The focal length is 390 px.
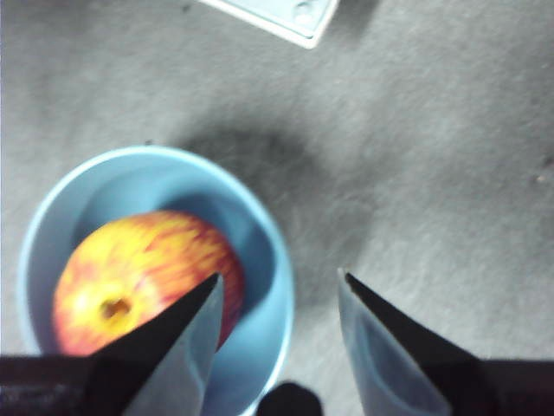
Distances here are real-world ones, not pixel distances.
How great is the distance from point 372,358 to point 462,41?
0.487ft

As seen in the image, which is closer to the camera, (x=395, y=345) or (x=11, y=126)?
(x=395, y=345)

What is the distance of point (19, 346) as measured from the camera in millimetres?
239

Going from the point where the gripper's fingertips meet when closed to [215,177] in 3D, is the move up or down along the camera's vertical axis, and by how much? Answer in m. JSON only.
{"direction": "up", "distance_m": 0.038}

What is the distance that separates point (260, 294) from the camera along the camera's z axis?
0.640 ft

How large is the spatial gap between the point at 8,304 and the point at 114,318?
0.137 meters

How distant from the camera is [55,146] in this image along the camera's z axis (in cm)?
22.5

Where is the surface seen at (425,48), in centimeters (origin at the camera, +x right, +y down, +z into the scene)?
(6.5, -7.3, 18.0)

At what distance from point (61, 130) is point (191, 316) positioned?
0.584 ft

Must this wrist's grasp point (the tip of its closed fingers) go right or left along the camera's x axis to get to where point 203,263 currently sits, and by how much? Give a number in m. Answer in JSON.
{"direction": "left", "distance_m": 0.032}

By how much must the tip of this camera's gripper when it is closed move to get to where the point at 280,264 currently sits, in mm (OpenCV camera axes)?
(-1, -4, 14)

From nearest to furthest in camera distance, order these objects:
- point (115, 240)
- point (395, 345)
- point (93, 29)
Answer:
point (395, 345), point (115, 240), point (93, 29)

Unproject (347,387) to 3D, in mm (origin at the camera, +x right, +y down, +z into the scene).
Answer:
(32, 91, 197)

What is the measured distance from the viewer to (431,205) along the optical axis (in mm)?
184

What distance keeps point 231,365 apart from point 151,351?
0.113 m

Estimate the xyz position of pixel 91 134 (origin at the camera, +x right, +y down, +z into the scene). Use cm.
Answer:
(-10.8, -4.0, 22.0)

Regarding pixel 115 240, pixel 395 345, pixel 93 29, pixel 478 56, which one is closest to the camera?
pixel 395 345

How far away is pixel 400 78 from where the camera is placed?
0.602 feet

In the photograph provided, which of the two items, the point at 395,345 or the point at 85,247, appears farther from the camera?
the point at 85,247

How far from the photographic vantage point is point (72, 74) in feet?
0.722

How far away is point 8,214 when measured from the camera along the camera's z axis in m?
0.235

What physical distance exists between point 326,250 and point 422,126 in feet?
0.243

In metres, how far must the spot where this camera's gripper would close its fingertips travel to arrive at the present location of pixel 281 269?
0.014

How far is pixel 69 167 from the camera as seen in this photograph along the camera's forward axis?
0.224 meters

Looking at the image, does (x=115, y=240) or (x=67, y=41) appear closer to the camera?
(x=115, y=240)

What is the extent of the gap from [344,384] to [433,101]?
0.144 metres

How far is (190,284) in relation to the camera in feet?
0.482
